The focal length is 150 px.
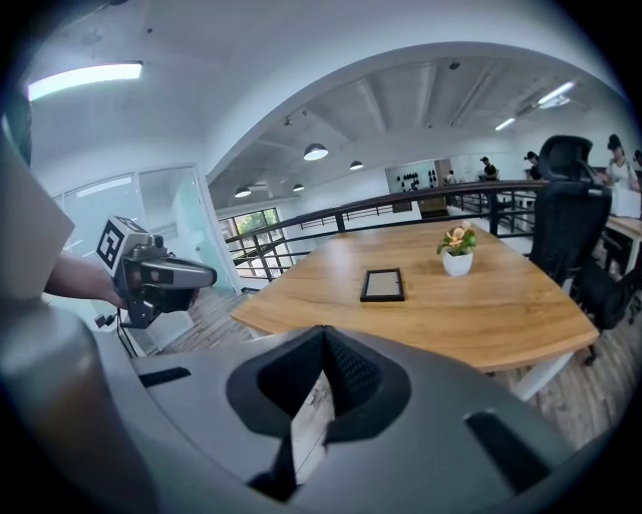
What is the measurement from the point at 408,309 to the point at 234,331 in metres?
1.914

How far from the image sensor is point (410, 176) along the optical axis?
5.163 m

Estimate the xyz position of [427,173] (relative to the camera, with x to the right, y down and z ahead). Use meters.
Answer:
(4.108, -3.119, 4.799)

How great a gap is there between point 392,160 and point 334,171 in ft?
7.400

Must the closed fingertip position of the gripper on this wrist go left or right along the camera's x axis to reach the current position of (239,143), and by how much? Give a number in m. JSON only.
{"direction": "left", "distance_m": 1.051}

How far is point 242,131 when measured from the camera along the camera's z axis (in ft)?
4.647

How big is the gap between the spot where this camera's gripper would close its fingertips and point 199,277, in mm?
166

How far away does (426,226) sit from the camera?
2.791 feet

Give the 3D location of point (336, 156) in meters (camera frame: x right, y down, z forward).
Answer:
(0.539, -3.679, 5.158)

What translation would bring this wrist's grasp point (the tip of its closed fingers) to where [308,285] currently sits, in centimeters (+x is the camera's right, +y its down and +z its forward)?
(-4.3, 6.4, 43.4)

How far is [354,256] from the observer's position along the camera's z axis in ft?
2.270

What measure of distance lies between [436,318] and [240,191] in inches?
207.90

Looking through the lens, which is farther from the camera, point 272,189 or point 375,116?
point 272,189

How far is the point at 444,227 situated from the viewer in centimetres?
75.3

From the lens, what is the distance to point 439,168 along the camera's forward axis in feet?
14.639

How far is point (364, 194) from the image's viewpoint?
5.653 meters

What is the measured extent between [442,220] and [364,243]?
2.176 ft

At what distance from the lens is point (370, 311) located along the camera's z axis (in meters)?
0.341

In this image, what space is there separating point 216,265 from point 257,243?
3.599ft

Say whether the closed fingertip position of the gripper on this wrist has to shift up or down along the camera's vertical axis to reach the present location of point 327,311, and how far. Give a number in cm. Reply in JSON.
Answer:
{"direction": "down", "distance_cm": 10.0}

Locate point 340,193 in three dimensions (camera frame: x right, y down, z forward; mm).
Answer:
(756, -2486, 6009)

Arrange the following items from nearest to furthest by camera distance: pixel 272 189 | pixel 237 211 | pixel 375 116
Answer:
pixel 375 116
pixel 237 211
pixel 272 189

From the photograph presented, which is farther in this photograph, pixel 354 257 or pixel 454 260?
pixel 354 257

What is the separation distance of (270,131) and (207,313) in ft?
13.378

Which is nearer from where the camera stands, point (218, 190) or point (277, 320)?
point (277, 320)

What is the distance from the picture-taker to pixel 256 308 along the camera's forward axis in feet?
1.548

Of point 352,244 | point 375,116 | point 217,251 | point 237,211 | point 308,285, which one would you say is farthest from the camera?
point 237,211
